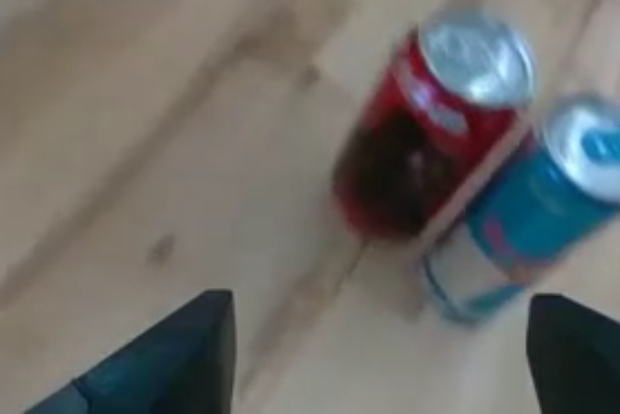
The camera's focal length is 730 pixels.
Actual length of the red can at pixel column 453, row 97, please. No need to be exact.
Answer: 13 centimetres
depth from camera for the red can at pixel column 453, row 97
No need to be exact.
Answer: 30 centimetres
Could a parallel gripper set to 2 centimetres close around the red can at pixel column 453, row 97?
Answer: nope
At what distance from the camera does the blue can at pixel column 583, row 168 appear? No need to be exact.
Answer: 28 centimetres
